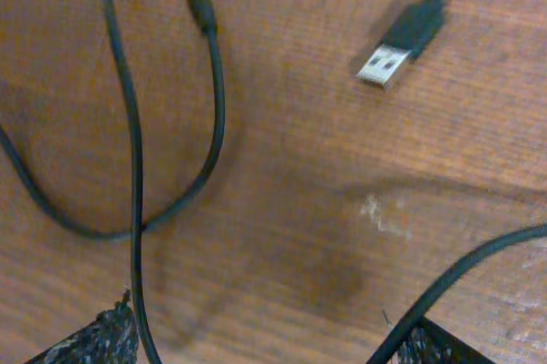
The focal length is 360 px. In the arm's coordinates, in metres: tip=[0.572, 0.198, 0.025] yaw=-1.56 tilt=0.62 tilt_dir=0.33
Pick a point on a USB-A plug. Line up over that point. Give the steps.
USB-A plug: pixel (413, 29)
Going straight down, the gripper lands at: (290, 311)
Gap right in the image ≈ 0.043 m
Gap up in the image ≈ 0.095 m
Image right, in the arm's axes = (cos(yaw), sin(yaw)) = (cos(-1.56), sin(-1.56)) = (0.011, -1.000)
Image up, in the arm's axes = (-sin(yaw), cos(yaw)) = (1.000, 0.011)
Move = gap right × image right + gap up × image up = 0.043 × (0.011, -1.000) + 0.095 × (1.000, 0.011) = (0.095, -0.042) m
New position = tip + move = (0.572, 0.198) + (0.095, -0.042) = (0.667, 0.156) m
Distance to move = √(0.095² + (-0.042)²) = 0.104 m
Lined up to begin with (within 0.02 m)? 0.104 ≥ 0.02, so no
